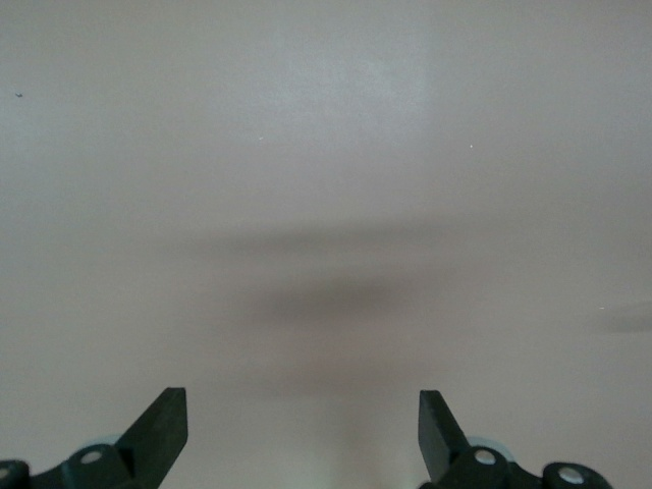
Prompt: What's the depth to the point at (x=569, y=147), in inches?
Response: Estimated at 20.2 in.

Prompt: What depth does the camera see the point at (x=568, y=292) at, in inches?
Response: It's roughly 22.0 in from the lens.

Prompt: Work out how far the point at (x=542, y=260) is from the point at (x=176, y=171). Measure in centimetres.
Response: About 51.5 cm.

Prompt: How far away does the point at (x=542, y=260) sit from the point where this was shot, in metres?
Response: Somewhere near 0.548 m.

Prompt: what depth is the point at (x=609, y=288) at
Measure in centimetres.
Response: 55.7 cm from the camera.

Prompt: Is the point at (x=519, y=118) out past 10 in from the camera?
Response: yes

